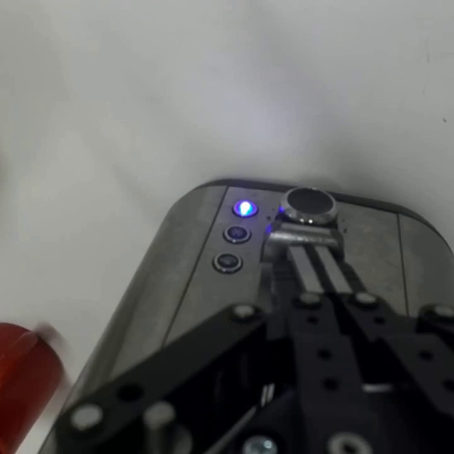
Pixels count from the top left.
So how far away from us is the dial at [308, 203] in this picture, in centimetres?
18 cm.

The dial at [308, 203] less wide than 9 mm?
Nope.

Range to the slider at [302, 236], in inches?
7 in.

